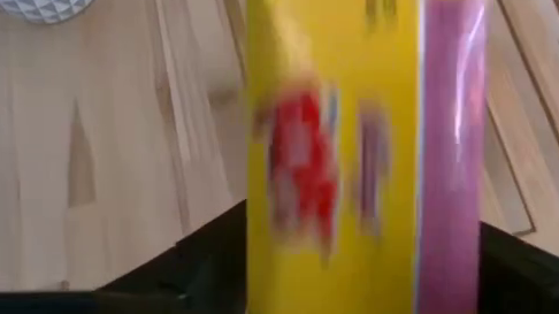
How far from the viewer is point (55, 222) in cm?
39.2

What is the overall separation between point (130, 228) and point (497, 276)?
0.365m

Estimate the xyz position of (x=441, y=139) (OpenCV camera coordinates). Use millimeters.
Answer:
(29, -3, 64)

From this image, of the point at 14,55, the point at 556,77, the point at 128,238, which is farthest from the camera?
the point at 14,55

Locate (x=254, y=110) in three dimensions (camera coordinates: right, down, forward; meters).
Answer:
(-0.004, -0.008, 0.068)

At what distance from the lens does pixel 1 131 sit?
1.378 ft

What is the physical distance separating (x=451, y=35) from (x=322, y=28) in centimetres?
2.2

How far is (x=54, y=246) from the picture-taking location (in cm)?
38.8

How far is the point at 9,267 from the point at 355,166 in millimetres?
447

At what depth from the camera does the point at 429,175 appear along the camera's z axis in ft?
0.210

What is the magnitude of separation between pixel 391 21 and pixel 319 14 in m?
0.013

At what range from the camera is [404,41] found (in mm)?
63

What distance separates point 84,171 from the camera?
395 millimetres

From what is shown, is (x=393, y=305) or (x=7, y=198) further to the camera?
(x=7, y=198)

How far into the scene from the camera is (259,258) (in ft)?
0.225

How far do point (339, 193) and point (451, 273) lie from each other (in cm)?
2.5

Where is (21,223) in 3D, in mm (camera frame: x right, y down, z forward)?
(-262, 68, 399)

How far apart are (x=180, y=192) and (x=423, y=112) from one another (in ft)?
1.102

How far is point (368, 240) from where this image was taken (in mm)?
66

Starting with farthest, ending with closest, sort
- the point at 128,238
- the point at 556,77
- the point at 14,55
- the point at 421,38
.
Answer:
the point at 14,55 > the point at 128,238 > the point at 556,77 > the point at 421,38

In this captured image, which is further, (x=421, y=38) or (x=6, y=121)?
(x=6, y=121)

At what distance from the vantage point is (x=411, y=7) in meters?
0.062
